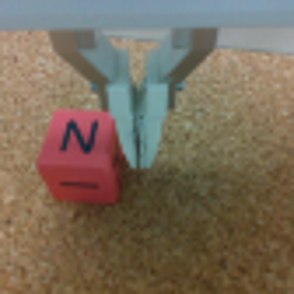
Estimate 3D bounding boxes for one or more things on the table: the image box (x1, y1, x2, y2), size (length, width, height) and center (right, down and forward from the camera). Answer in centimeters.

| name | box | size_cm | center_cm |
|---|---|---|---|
| red letter cube | [38, 108, 126, 203] | [3.7, 3.6, 3.5] | [-3.1, 0.6, 19.5] |

